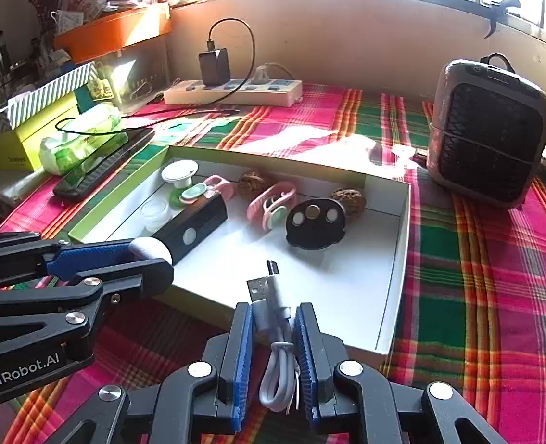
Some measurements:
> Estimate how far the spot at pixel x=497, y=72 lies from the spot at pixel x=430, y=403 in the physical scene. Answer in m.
0.260 m
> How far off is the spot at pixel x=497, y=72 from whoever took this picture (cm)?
17.5 cm
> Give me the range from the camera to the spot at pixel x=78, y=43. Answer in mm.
438 mm
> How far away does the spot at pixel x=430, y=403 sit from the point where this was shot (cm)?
5.8 cm
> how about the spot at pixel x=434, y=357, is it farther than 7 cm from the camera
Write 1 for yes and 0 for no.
1
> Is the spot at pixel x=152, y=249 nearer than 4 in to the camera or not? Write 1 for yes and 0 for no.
0
